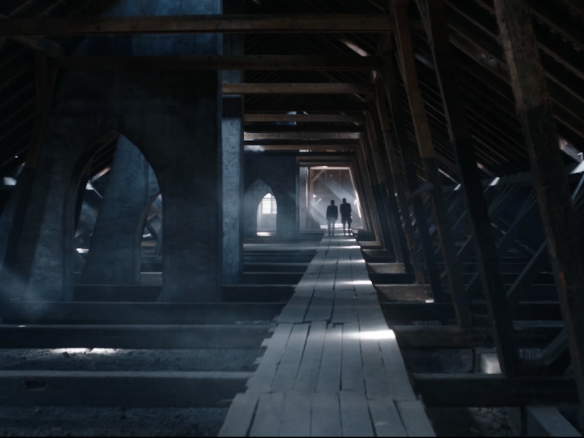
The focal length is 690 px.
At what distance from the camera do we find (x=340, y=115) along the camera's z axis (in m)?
15.1

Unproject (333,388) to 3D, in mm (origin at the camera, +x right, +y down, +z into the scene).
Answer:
(219, 900, 3656)

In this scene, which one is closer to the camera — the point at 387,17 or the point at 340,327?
the point at 340,327

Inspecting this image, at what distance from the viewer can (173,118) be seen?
926 cm

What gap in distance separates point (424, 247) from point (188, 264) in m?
3.18

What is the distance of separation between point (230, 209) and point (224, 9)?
10.6 feet

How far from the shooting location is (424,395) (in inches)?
181

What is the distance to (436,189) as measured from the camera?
6.79 meters

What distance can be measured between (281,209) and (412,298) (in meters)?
14.4

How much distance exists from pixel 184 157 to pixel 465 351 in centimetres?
441

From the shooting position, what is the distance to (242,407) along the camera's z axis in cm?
329

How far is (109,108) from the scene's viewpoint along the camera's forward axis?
933 cm

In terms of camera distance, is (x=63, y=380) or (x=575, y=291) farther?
(x=63, y=380)

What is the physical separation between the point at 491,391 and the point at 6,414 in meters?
4.03

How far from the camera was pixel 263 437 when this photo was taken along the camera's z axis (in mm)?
2859

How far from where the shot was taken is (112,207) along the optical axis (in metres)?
11.0

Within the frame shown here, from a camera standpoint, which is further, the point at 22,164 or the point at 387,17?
the point at 22,164

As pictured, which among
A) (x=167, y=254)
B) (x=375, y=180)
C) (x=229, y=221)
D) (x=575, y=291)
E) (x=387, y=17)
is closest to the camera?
(x=575, y=291)

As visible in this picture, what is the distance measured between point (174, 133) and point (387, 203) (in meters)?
6.25

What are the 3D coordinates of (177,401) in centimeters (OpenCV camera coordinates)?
(-75, 121, 460)

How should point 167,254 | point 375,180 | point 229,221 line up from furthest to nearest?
point 375,180, point 229,221, point 167,254

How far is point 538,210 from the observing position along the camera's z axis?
371 inches

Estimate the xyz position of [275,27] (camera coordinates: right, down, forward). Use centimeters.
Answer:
(-18, -211, 762)
